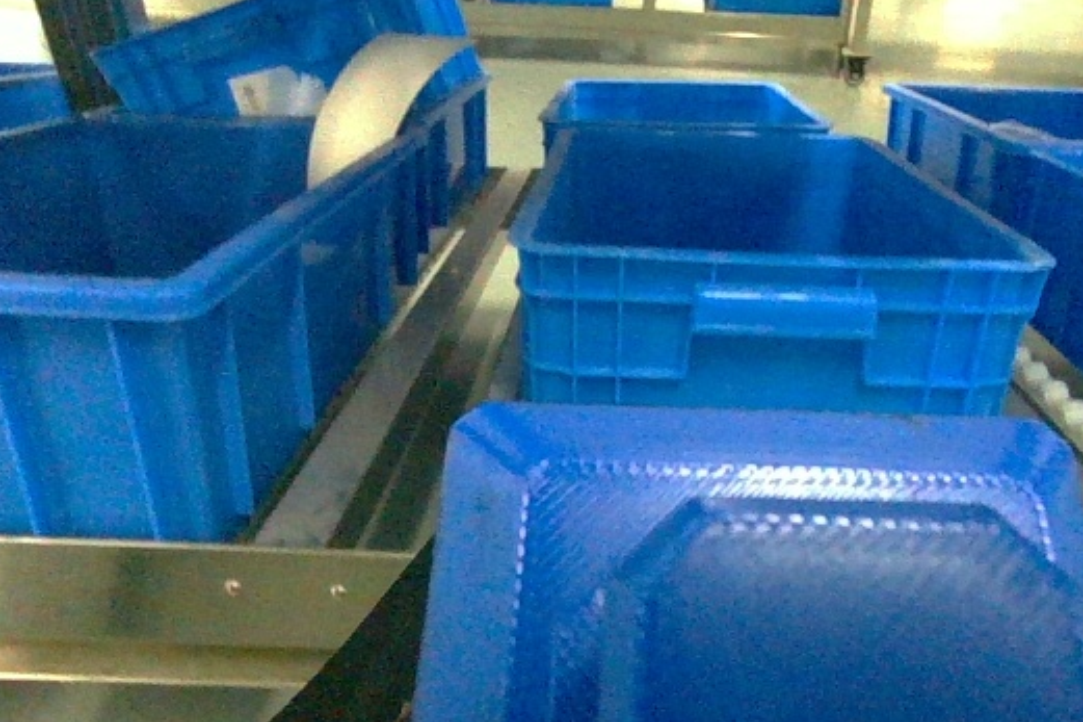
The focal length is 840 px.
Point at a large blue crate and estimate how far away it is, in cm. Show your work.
Pixel: (820, 308)
Endpoints: (521, 263), (1043, 279)
Size in pixels = √((1043 − 521)² + (279 − 263)²) = 522 px
Physical size ≈ 30.2 cm
Depth = focal length × physical size / size in pixels = 840 × 30.2 / 522 = 48.6 cm
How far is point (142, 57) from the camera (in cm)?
86.0
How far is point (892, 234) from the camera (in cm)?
75.3
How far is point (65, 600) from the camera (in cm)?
45.5
